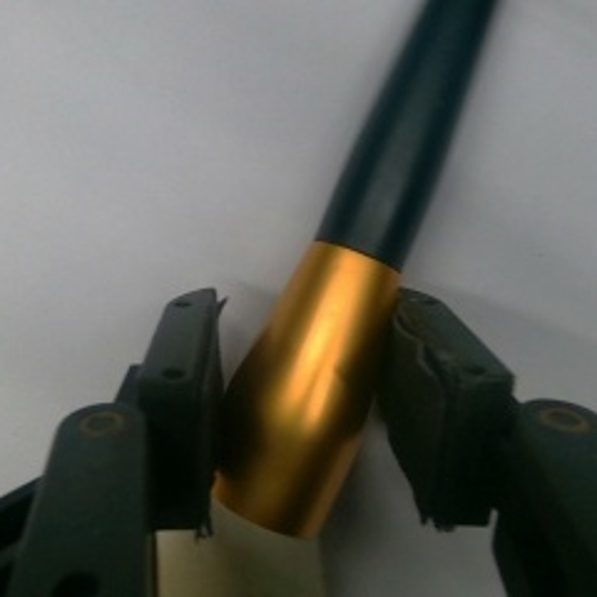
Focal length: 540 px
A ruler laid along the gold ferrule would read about 1.6 in.
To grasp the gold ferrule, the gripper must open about 0.8 in.
